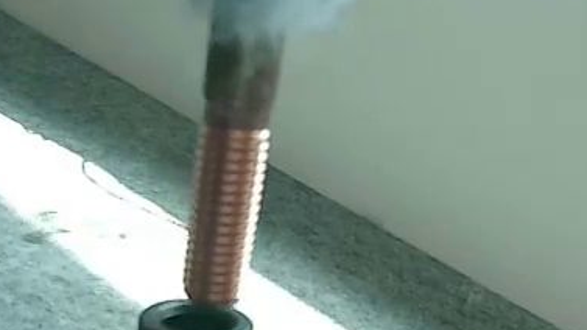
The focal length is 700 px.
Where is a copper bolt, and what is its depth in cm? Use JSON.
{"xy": [243, 69], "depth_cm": 9.2}
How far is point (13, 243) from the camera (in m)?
0.37
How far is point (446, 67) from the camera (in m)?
0.45
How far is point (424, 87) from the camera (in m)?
0.46
